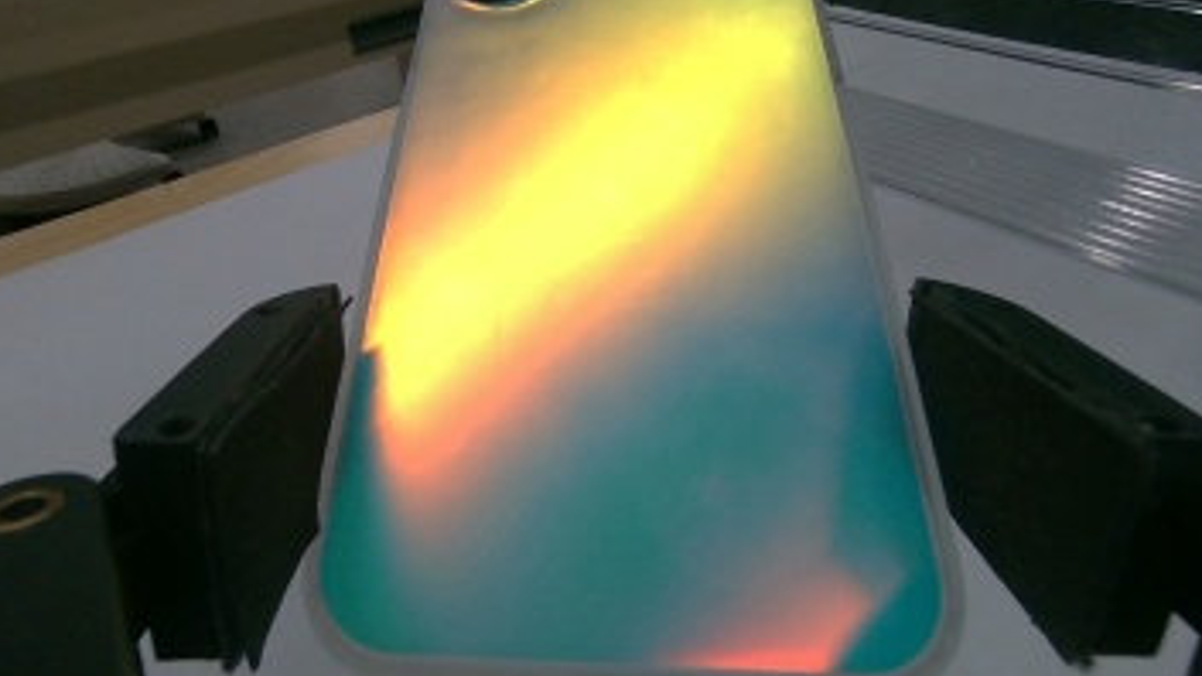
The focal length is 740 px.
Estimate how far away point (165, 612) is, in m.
0.065
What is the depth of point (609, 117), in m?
0.107
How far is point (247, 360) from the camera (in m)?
0.074
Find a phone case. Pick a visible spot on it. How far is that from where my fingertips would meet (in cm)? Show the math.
Where the fingertips would meet: at (611, 332), depth ≈ 11.4 cm
Phone case: at (633, 489), depth ≈ 7.8 cm
Forward = object depth − fingertip depth = 7.8 − 11.4 = -3.6 cm
Right of the fingertips ≈ -0.1 cm
Down from the fingertips ≈ 1.4 cm
Distance = √(forward² + right² + down²) = √((-3.6)² + (-0.1)² + 1.4²) = 3.9 cm
